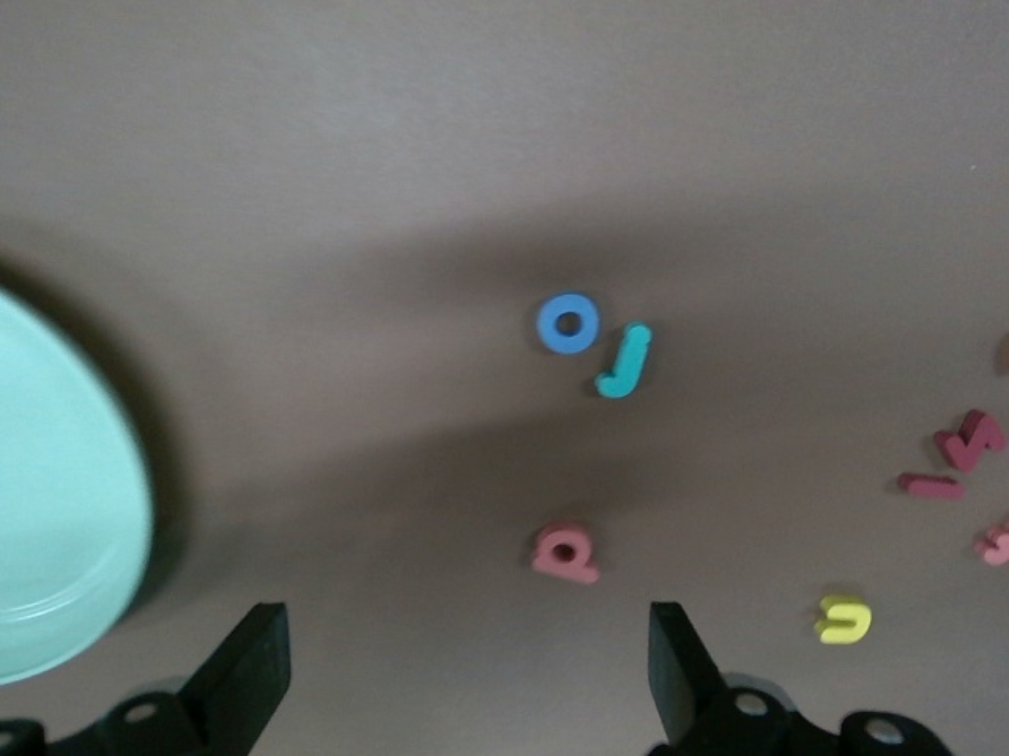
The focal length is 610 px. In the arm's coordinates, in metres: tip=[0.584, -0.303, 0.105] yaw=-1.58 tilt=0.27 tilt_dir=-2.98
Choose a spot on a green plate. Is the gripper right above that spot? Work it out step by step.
Green plate: at (74, 487)
Spot straight below the gripper: (473, 438)
Error right in the image ≈ -0.170 m
Error up in the image ≈ -0.012 m
Image right, in the arm's axes = (cos(yaw), sin(yaw)) = (cos(-1.58), sin(-1.58)) = (-0.009, -1.000)
Image up, in the arm's axes = (-sin(yaw), cos(yaw)) = (1.000, -0.009)
Move = error right · image right + error up · image up = -0.170 · (-0.009, -1.000) + (-0.012) · (1.000, -0.009) = (-0.010, 0.170) m
Target = tip + move = (0.584, -0.303) + (-0.010, 0.170) = (0.574, -0.133) m
Length of the move = √((-0.010)² + 0.170²) = 0.170 m
Lined up (within 0.02 m)? 0.170 ≥ 0.02, so no
